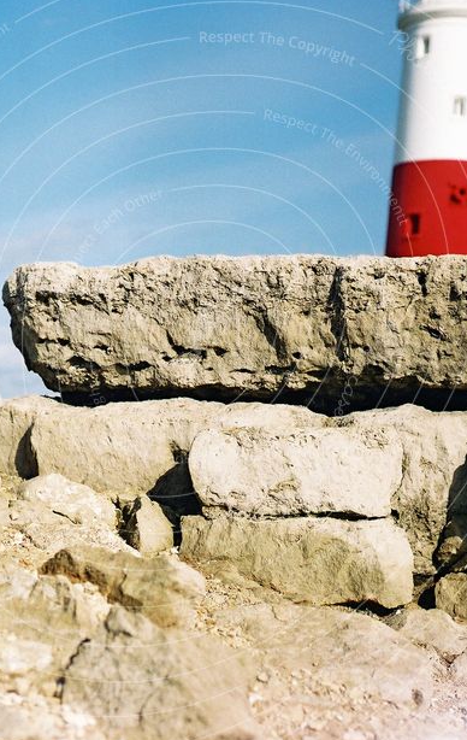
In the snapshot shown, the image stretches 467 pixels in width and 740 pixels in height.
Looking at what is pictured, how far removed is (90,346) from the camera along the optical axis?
32.7ft

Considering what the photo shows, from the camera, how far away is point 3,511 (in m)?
8.88

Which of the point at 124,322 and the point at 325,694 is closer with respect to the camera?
the point at 325,694

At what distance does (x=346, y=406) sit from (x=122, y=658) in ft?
12.3

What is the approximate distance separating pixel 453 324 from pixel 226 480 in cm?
216

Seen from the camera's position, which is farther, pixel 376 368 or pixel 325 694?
pixel 376 368

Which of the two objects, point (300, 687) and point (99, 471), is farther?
point (99, 471)

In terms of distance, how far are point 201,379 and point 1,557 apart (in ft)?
7.98

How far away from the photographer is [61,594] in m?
7.40

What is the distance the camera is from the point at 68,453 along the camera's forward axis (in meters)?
9.48

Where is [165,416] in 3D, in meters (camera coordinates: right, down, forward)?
(-0.55, 0.37, 9.53)

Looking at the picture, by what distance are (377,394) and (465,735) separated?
3.29 metres

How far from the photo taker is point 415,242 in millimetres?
15570

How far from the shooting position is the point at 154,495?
941cm

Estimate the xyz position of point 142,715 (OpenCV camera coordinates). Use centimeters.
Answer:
(-49, 186, 641)

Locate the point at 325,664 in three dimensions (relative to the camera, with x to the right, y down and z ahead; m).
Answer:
(0.58, 1.86, 7.54)

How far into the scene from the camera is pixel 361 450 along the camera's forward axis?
8866 mm

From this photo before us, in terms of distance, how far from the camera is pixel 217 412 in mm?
9633

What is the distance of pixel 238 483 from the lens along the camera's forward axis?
28.8 ft

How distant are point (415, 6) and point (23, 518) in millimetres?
10850

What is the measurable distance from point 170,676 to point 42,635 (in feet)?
3.25
